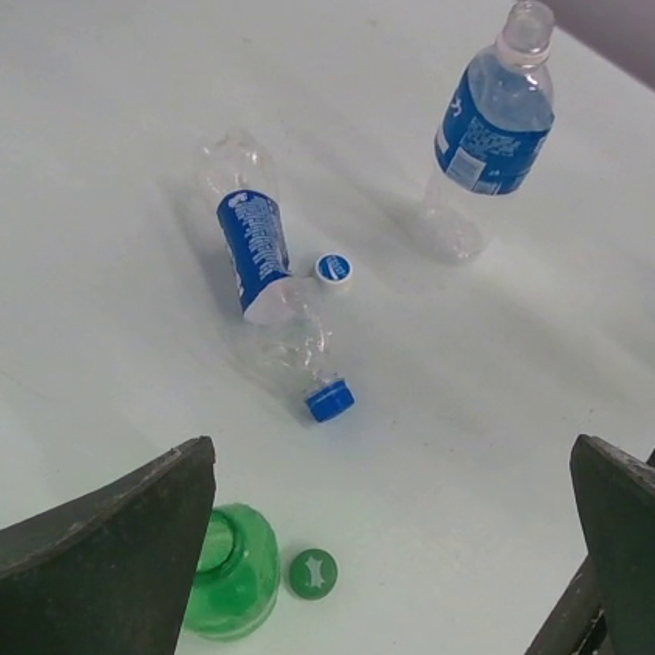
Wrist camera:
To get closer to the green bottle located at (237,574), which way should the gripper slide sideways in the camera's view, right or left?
Left.
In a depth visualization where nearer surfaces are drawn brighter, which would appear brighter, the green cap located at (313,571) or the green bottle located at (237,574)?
The green bottle.
